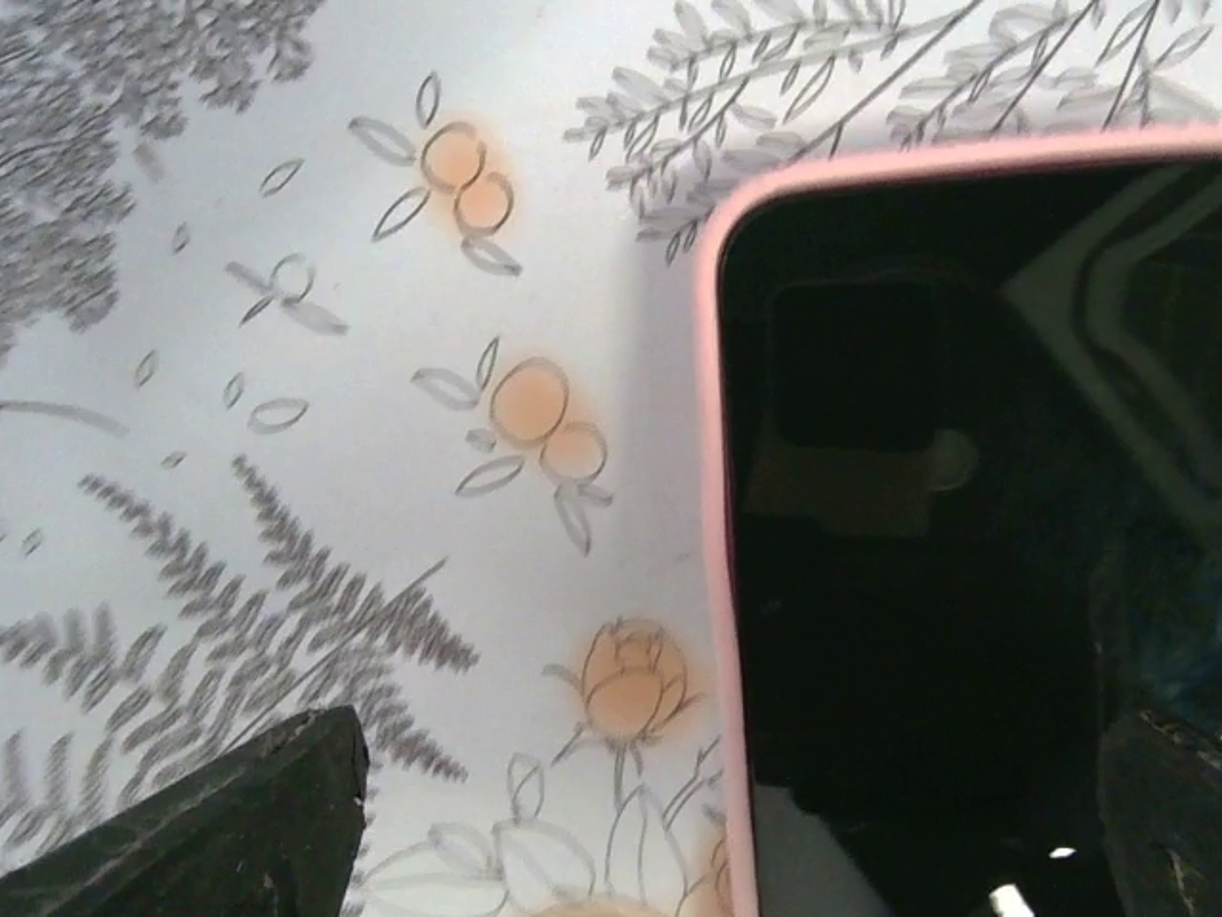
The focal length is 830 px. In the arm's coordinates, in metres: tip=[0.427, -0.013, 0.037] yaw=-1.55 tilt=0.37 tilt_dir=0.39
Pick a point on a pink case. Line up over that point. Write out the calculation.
Pink case: pixel (1066, 151)
Where the gripper would land: (750, 692)
Error right in the image ≈ 0.039 m
Error up in the image ≈ 0.070 m
Image right, in the arm's axes = (cos(yaw), sin(yaw)) = (cos(-1.55), sin(-1.55)) = (0.021, -1.000)
Image up, in the arm's axes = (-sin(yaw), cos(yaw)) = (1.000, 0.021)
Move = error right × image right + error up × image up = 0.039 × (0.021, -1.000) + 0.070 × (1.000, 0.021) = (0.071, -0.038) m
New position = tip + move = (0.427, -0.013) + (0.071, -0.038) = (0.498, -0.051) m
Length of the move = √(0.071² + (-0.038)²) = 0.081 m
Lined up already (within 0.02 m)? 0.081 ≥ 0.02, so no
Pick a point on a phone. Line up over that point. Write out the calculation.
Phone: pixel (1016, 323)
Where the gripper would land: (750, 692)
Error right in the image ≈ 0.034 m
Error up in the image ≈ 0.049 m
Image right, in the arm's axes = (cos(yaw), sin(yaw)) = (cos(-1.55), sin(-1.55)) = (0.021, -1.000)
Image up, in the arm's axes = (-sin(yaw), cos(yaw)) = (1.000, 0.021)
Move = error right × image right + error up × image up = 0.034 × (0.021, -1.000) + 0.049 × (1.000, 0.021) = (0.050, -0.033) m
New position = tip + move = (0.427, -0.013) + (0.050, -0.033) = (0.477, -0.046) m
Length of the move = √(0.050² + (-0.033)²) = 0.060 m
Lined up already (within 0.02 m)? 0.060 ≥ 0.02, so no
